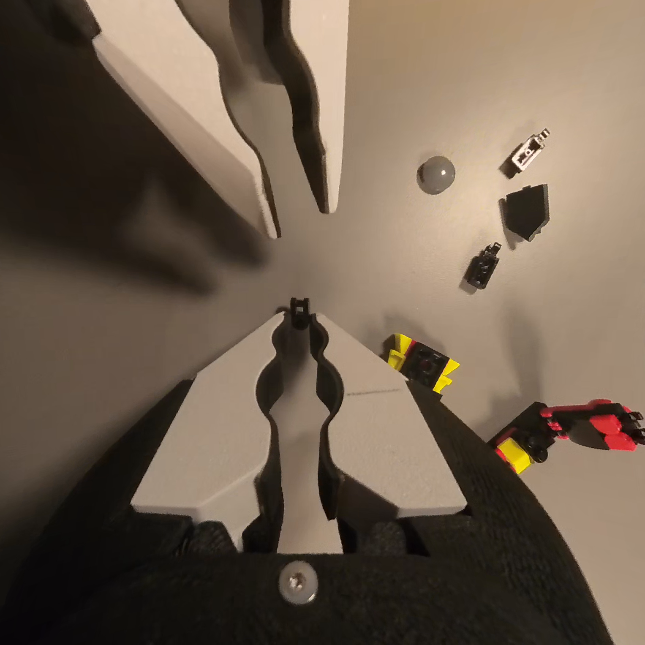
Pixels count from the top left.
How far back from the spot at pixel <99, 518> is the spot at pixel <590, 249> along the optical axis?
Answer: 0.124 m
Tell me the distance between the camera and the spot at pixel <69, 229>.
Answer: 0.143 m
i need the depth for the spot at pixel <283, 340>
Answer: 0.122 m
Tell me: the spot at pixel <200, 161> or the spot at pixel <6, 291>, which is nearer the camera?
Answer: the spot at pixel <200, 161>
